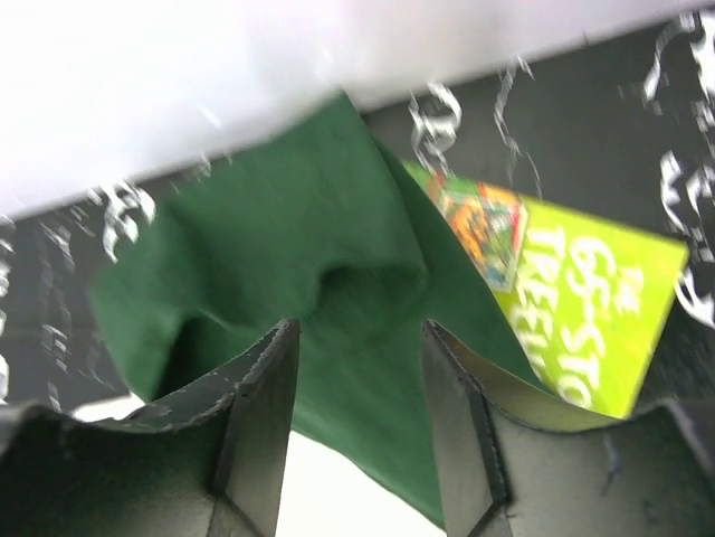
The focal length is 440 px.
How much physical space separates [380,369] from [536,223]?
97 mm

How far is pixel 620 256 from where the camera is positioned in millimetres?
184

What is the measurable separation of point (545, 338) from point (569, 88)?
12.9cm

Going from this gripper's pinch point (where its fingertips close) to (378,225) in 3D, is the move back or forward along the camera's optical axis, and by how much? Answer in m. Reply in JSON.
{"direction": "forward", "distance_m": 0.045}

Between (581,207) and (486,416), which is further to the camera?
(581,207)

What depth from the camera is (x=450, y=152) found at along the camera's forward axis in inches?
9.27

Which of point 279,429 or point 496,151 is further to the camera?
point 496,151

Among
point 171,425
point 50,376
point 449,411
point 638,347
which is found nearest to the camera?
point 171,425

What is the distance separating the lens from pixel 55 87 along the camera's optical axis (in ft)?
0.638

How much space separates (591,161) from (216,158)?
21.8 cm

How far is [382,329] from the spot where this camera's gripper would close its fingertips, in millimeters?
56

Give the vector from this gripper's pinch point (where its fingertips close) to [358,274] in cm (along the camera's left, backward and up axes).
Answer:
(0.0, -5.2, 1.9)

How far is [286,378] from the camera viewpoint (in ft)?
0.416

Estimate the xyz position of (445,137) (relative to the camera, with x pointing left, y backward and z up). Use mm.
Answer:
(-45, -237, 74)

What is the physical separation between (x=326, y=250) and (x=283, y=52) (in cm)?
9.1

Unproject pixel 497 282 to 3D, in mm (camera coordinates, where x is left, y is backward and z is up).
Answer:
(-61, -197, -4)

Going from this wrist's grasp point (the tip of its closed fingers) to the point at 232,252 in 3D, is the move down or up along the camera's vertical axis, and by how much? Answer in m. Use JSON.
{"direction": "up", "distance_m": 0.029}

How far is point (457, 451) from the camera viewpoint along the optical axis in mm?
94

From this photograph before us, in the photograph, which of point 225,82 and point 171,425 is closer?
point 171,425

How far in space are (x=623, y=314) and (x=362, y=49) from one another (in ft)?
0.540

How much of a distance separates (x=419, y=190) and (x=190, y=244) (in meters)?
0.109

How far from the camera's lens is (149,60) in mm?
187

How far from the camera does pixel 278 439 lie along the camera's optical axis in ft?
0.378

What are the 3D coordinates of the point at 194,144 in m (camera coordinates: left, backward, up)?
(0.102, -0.265, 0.078)

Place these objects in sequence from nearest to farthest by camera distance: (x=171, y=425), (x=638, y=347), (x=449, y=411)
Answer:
(x=171, y=425) → (x=449, y=411) → (x=638, y=347)

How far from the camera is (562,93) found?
0.222m

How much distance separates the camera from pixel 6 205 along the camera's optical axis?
1.007 ft
